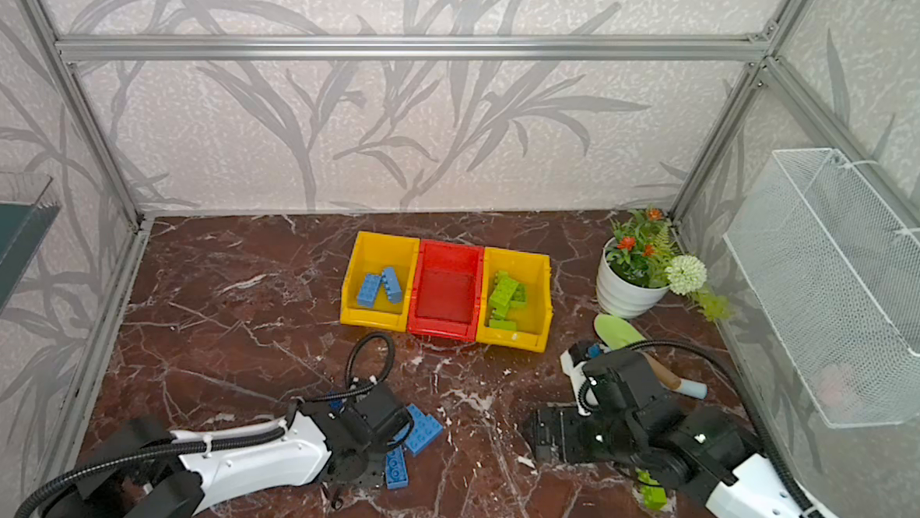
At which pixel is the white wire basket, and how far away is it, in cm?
(857, 326), 79.7 cm
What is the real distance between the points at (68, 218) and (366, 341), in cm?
62.4
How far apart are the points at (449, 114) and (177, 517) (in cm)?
86.2
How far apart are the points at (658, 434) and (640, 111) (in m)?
0.72
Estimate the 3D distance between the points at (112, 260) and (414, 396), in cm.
70.6
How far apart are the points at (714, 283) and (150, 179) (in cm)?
117.8
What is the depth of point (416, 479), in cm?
87.8
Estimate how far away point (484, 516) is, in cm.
84.3
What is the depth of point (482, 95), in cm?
105.8
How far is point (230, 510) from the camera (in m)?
0.85
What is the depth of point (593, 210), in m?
1.25
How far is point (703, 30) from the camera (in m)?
0.96
